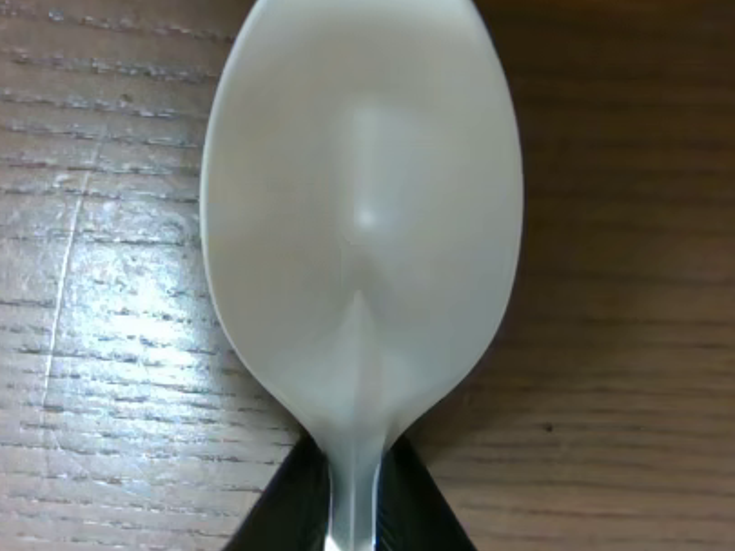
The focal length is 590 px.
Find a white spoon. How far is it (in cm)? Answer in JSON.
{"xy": [363, 176], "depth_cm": 7.6}
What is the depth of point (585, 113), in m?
0.075
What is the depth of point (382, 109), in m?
0.072
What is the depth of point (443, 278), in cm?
8.0
